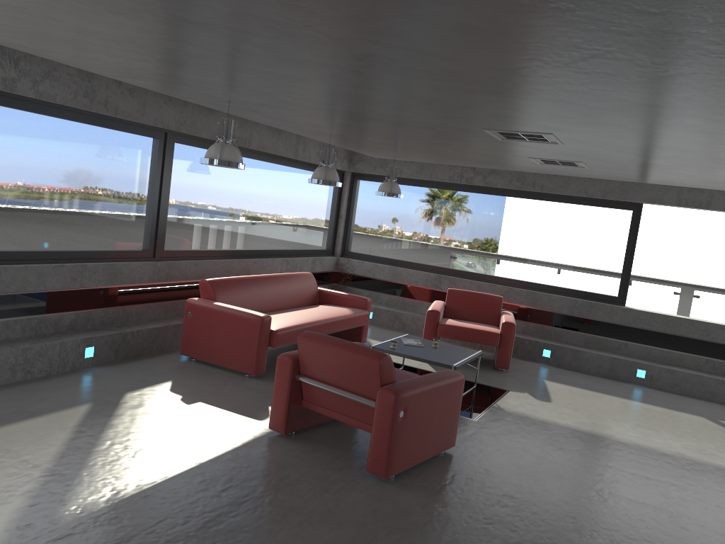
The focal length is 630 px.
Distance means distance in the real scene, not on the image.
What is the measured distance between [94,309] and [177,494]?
322 cm

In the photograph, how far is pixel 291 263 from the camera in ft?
31.8

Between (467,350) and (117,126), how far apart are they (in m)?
4.49

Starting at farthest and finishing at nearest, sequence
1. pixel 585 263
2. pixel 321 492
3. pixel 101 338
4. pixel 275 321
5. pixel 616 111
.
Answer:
pixel 585 263, pixel 275 321, pixel 101 338, pixel 321 492, pixel 616 111

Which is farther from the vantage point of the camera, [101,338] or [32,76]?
[101,338]

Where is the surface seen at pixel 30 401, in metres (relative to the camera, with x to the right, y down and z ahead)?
(-2.66, 1.04, 5.04)

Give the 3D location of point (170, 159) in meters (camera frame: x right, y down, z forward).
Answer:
(-2.20, -1.30, 7.21)

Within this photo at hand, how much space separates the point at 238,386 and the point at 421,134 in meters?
3.01

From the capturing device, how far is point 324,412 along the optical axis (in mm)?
4909

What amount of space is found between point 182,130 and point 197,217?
1.15 meters

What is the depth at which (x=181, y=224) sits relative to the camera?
762 centimetres

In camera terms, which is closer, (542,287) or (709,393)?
(709,393)

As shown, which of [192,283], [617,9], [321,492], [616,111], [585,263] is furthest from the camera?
[585,263]

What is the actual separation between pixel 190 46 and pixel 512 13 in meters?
1.95

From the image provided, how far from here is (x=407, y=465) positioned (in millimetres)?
4562

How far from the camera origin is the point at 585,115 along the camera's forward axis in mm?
3945

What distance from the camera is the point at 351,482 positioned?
4347mm

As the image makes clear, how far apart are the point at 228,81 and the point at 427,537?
130 inches

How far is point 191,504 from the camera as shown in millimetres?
3762

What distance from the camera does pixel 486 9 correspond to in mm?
2225

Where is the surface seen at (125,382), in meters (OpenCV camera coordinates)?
(-2.20, 1.02, 5.83)

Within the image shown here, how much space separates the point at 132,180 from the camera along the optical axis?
6.83 metres

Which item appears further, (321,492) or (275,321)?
(275,321)
